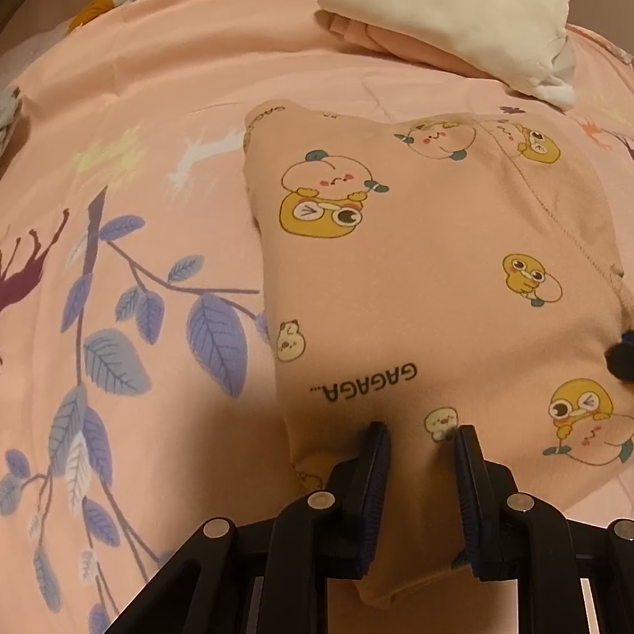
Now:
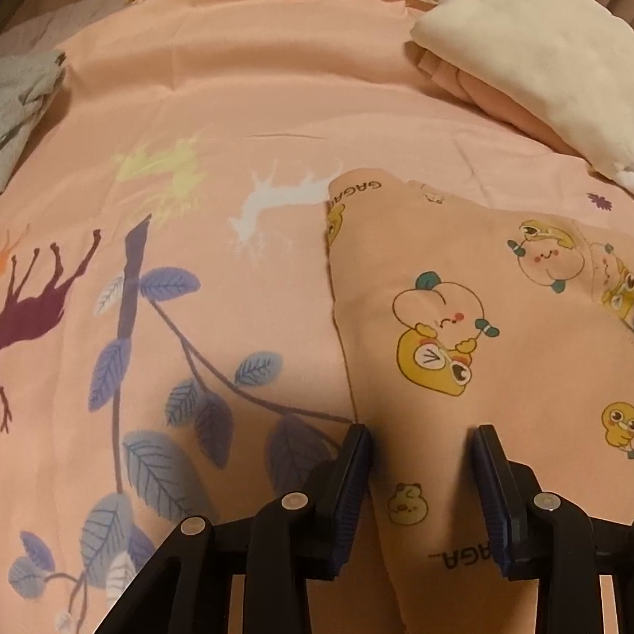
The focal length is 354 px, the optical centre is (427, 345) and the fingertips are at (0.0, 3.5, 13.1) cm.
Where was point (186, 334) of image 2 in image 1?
[133, 256]
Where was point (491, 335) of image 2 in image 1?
[381, 191]
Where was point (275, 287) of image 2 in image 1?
[202, 210]
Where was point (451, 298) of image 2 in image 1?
[340, 166]
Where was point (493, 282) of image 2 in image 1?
[380, 161]
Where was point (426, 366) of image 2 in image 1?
[303, 218]
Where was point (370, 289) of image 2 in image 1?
[270, 181]
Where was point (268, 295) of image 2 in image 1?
[197, 216]
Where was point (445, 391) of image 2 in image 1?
[325, 236]
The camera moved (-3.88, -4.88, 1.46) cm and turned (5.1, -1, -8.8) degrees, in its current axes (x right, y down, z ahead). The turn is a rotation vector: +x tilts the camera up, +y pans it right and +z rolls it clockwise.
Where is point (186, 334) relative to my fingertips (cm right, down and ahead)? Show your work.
Same point in image 1: (133, 256)
Lens distortion: too large to triangulate
Depth by eye ~ 11.5 cm
Right of the camera ~ -9.5 cm
Down from the camera ~ -0.4 cm
From the fingertips = (right, down, depth) - fingertips = (-9.5, -0.4, 11.5) - (0.0, 3.5, 13.1) = (-9.5, -3.9, -1.6) cm
Between the fingers? no
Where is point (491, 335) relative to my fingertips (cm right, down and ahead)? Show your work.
Same point in image 1: (381, 191)
Lens distortion: too large to triangulate
Depth by eye ~ 13.5 cm
Right of the camera = (x - centre x) * depth / focal length = (491 - 427) * 13.5 / 354 = 2.4 cm
Down from the camera = (y - centre y) * depth / focal length = (335 - 345) * 13.5 / 354 = -0.4 cm
From the fingertips = (right, down, depth) - fingertips = (2.4, -0.4, 13.5) - (0.0, 3.5, 13.1) = (2.4, -3.9, 0.4) cm
Between the fingers? no
